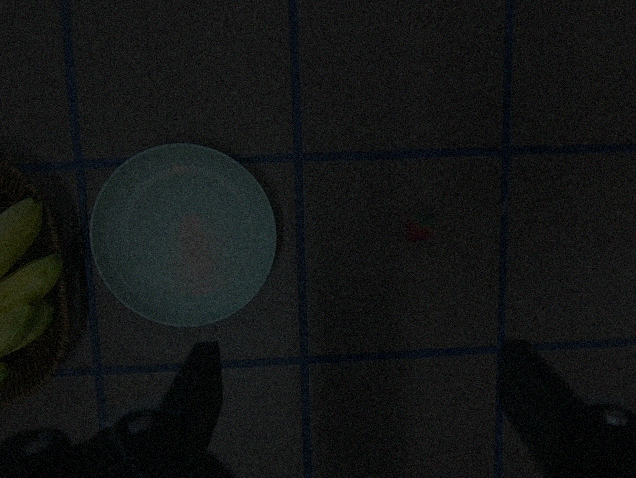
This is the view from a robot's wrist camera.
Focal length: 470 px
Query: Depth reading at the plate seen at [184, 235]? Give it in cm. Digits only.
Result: 51.4
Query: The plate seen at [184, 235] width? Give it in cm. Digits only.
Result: 19.4
